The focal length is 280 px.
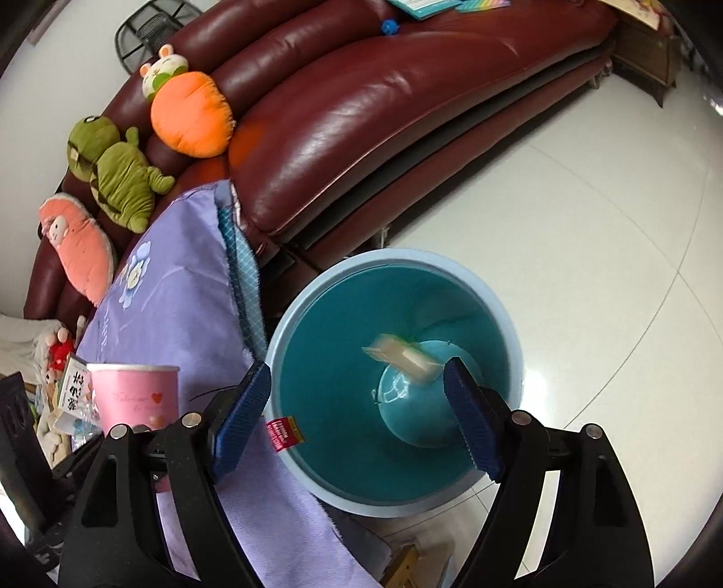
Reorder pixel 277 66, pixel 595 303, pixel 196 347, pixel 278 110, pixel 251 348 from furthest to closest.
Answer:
pixel 277 66 → pixel 278 110 → pixel 595 303 → pixel 251 348 → pixel 196 347

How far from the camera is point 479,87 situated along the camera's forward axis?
0.429 metres

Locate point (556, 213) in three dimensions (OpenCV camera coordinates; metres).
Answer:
(0.543, -0.214, 0.594)

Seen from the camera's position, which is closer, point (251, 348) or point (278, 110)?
point (251, 348)

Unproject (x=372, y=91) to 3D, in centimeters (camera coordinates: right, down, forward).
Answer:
(2.8, -36.8, 41.4)

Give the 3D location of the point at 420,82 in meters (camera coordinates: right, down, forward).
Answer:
(0.119, -0.396, 0.406)

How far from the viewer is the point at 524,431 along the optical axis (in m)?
0.062

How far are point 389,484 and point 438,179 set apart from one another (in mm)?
627

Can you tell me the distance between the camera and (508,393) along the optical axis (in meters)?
0.167

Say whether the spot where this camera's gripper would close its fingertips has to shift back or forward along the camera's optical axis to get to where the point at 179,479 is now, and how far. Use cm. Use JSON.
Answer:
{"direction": "back", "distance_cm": 8.6}

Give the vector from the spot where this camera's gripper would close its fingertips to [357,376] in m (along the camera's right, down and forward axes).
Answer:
(-0.001, 0.077, 0.235)

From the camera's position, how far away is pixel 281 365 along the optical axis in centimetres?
26.7

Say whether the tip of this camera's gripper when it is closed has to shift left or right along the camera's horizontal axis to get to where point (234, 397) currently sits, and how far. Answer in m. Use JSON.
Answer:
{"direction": "left", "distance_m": 0.041}

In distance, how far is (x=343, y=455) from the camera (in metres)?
0.256

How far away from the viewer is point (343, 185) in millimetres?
492

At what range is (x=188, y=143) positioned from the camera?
615mm

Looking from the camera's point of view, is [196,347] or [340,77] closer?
[196,347]

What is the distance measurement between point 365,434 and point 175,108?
36.78 inches

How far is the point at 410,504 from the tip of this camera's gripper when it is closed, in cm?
12.9

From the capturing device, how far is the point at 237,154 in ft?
1.846

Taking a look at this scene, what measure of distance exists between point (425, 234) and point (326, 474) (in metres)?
0.667

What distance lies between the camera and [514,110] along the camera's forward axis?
0.534 metres

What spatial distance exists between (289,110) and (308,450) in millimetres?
652

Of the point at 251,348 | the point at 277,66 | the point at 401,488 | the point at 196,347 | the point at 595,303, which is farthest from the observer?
the point at 277,66

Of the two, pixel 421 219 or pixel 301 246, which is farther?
pixel 421 219

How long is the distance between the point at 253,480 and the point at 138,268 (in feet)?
1.470

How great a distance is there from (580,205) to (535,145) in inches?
10.74
